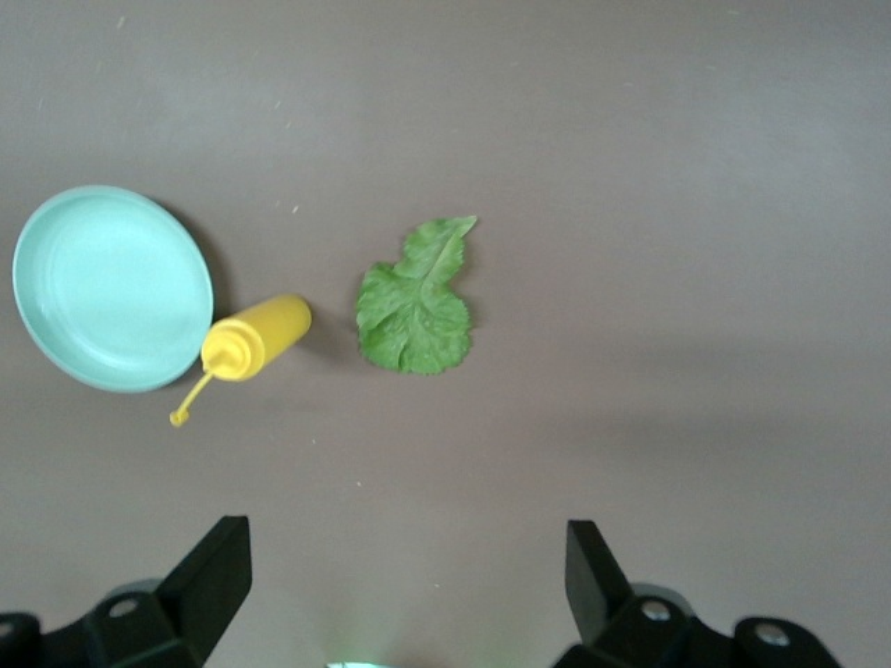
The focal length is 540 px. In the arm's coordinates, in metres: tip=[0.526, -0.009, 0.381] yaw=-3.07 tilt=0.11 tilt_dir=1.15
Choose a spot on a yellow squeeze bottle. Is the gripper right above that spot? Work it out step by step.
Yellow squeeze bottle: pixel (252, 337)
Where the gripper would land: (452, 319)
Offset right in the picture ≈ -0.147 m
Offset up in the picture ≈ 0.008 m (measured parallel to the ground, though from here the point appears below the landing spot)
Picture right, in the arm's axes = (cos(yaw), sin(yaw)) = (cos(-3.07), sin(-3.07)) = (-0.997, -0.072)
Picture up, in the arm's axes = (-sin(yaw), cos(yaw)) = (0.072, -0.997)
Move = offset right × picture right + offset up × picture up = -0.147 × (-0.997, -0.072) + 0.008 × (0.072, -0.997) = (0.147, 0.003) m
Target = tip + move = (0.526, -0.009) + (0.147, 0.003) = (0.673, -0.006) m
Length of the move = √(0.147² + 0.003²) = 0.147 m
Lined up (within 0.02 m)? 0.147 ≥ 0.02, so no
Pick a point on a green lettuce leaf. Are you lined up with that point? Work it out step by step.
Green lettuce leaf: pixel (412, 320)
Where the gripper would land: (452, 319)
Offset right in the picture ≈ -0.039 m
Offset up in the picture ≈ -0.002 m
Picture right, in the arm's axes = (cos(yaw), sin(yaw)) = (cos(-3.07), sin(-3.07)) = (-0.997, -0.072)
Picture up, in the arm's axes = (-sin(yaw), cos(yaw)) = (0.072, -0.997)
Move = offset right × picture right + offset up × picture up = -0.039 × (-0.997, -0.072) + (-0.002) × (0.072, -0.997) = (0.039, 0.005) m
Target = tip + move = (0.526, -0.009) + (0.039, 0.005) = (0.565, -0.004) m
Length of the move = √(0.039² + 0.005²) = 0.039 m
Lined up (within 0.02 m)? 0.039 ≥ 0.02, so no
